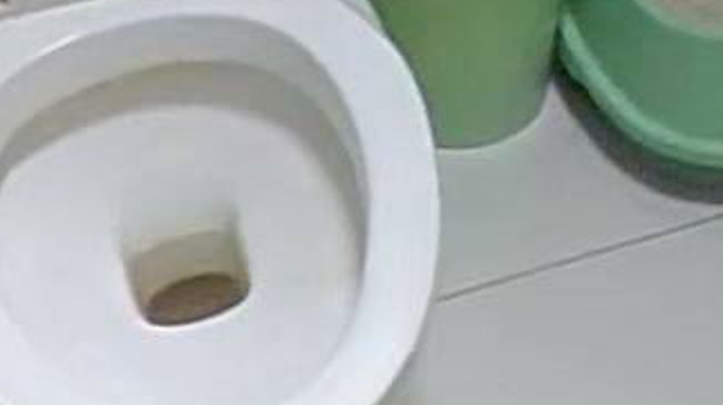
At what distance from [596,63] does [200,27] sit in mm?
379

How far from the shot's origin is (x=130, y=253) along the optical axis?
44.05 inches

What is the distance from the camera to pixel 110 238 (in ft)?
3.67

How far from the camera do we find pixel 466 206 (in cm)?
132.3

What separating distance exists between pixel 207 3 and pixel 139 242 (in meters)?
0.19

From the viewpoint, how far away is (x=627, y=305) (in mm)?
1289

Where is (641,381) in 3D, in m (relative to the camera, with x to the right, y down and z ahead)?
(0.232, 0.148, 1.269)

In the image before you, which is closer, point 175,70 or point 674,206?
point 175,70

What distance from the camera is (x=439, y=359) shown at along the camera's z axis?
129.7cm

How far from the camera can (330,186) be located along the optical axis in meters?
1.05

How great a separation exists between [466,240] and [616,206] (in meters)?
0.13

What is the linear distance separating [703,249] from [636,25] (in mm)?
204

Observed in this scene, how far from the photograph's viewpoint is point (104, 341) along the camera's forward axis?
105.7 cm

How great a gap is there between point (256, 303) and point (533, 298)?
13.01 inches

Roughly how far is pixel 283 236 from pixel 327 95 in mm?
107

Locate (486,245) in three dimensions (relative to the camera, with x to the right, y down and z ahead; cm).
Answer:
(10.8, 3.7, 131.7)

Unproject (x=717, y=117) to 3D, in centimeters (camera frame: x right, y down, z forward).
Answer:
(29.3, -7.0, 125.6)

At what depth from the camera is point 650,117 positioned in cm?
127.9

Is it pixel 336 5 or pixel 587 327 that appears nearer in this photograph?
pixel 336 5

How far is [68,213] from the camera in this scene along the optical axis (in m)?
1.12

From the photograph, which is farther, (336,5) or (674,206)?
(674,206)
